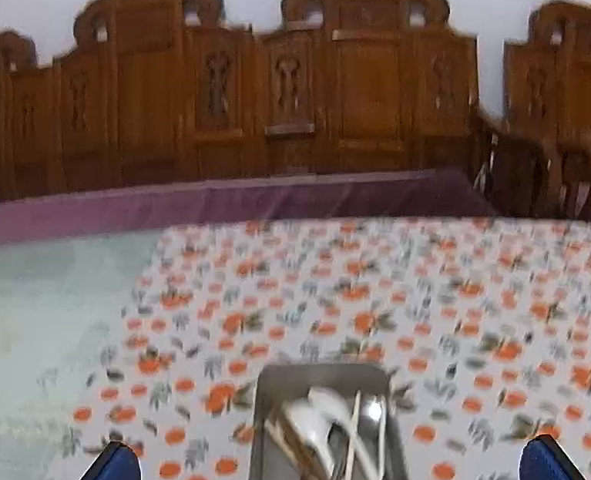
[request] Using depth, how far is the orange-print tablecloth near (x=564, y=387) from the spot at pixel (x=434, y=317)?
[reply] around 19.3 cm
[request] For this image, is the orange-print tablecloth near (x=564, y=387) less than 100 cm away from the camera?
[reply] yes
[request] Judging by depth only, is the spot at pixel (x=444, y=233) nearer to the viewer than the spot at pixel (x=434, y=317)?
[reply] no
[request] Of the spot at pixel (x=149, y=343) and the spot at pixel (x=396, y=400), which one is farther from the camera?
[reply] the spot at pixel (x=149, y=343)
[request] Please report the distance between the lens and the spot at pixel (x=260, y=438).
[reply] around 39.0 cm
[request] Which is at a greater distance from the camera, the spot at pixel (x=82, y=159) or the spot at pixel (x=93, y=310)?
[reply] the spot at pixel (x=82, y=159)
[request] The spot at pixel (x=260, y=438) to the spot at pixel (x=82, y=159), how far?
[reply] around 138.4 cm
